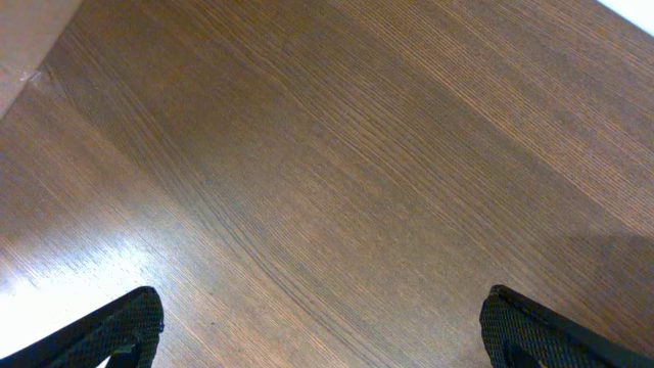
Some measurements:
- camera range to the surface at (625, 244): 12 inches
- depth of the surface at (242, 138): 14 inches
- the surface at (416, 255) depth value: 13 inches
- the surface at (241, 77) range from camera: 14 inches
